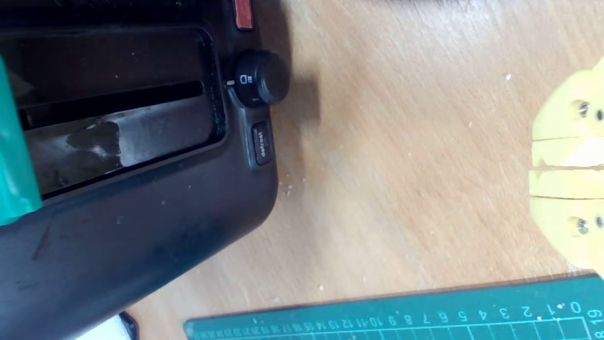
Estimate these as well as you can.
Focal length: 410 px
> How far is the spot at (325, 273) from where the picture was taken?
36.4 centimetres
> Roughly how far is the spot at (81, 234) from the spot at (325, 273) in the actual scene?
22.3 centimetres
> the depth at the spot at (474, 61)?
25.1 centimetres
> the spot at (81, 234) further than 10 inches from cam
nope
